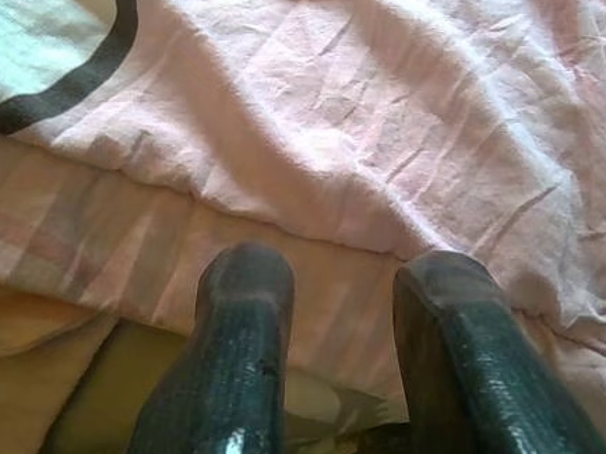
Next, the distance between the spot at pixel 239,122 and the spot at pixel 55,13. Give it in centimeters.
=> ~8.0 centimeters.
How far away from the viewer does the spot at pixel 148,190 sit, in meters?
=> ~0.204 meters.
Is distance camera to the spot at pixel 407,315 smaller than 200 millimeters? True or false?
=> True.
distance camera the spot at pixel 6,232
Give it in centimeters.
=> ~19.1 centimeters.
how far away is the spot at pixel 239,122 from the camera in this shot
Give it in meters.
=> ~0.211 meters.
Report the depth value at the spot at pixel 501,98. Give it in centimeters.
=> ~23.1 centimeters.
